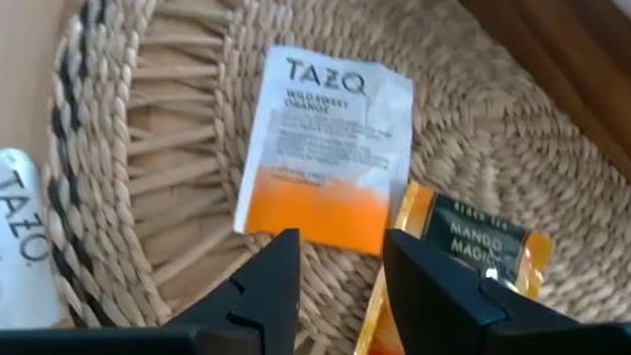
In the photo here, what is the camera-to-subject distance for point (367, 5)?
0.186 meters

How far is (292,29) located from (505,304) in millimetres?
148

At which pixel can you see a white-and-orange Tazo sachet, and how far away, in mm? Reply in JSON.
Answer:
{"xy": [326, 149], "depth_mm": 157}

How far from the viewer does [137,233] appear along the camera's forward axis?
0.144 metres

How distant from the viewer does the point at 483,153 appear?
173mm

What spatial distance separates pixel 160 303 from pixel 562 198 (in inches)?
6.68

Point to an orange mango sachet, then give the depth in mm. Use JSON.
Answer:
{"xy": [469, 230], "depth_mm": 156}

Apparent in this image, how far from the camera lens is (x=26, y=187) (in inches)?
5.71

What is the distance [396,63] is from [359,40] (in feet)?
0.066

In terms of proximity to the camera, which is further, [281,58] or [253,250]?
[281,58]

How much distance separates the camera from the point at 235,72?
0.551 feet

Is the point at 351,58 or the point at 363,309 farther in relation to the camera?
the point at 351,58

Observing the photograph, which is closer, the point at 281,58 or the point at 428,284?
the point at 428,284

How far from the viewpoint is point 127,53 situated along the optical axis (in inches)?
6.44

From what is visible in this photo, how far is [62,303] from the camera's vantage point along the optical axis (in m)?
0.136

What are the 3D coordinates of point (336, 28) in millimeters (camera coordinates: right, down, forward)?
(9, -68, 180)

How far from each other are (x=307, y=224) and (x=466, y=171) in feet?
0.241

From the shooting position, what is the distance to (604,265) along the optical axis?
0.542 feet

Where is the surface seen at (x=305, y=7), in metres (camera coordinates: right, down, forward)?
(-0.005, -0.078, 0.181)
